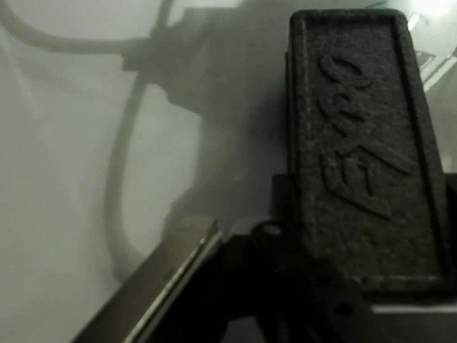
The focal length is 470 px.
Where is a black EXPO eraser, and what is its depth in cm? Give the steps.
Position in the image: (361, 149)
Edge pixels: (289, 170), (436, 144)
Size in the image = sqrt((436 - 289)**2 + (170 - 144)**2) = 149 px
Real size ~ 4.8 cm
Distance from the camera = focal length * real size / size in the image = 470 * 4.8 / 149 = 15.1 cm
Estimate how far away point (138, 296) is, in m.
0.096
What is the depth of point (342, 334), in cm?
7.8
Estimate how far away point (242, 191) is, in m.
0.183
